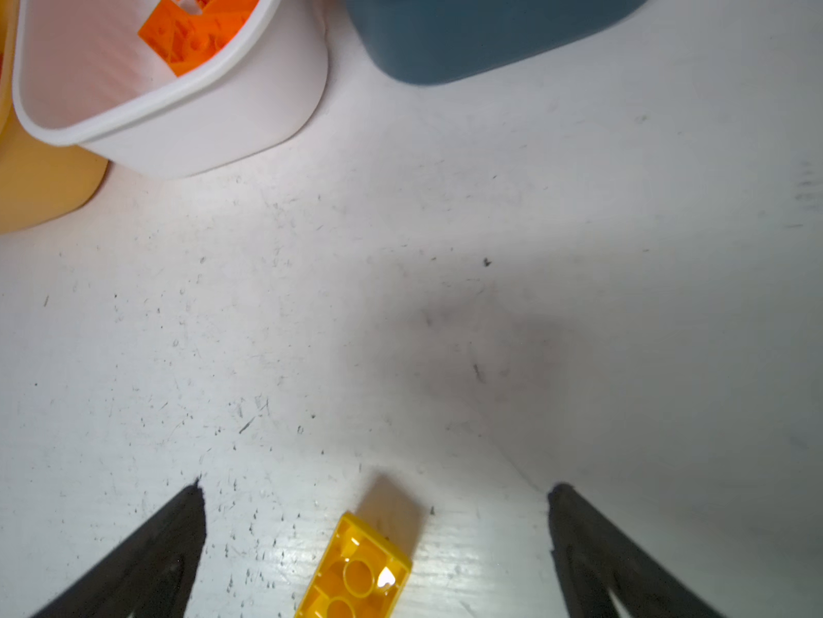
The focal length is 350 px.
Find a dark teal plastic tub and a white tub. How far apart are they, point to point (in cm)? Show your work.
Dark teal plastic tub: pixel (432, 41), depth ≈ 14.4 cm
White tub: pixel (99, 95), depth ≈ 21.5 cm
Gap across the image ≈ 19.6 cm
Depth gap = 21.5 - 14.4 = 7.1 cm
Total distance = √(gap across the image² + depth gap²) = √(19.6² + 7.1²) = 20.8 cm
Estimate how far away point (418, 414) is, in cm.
15.7
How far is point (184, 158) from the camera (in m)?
0.193
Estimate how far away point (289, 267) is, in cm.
18.9
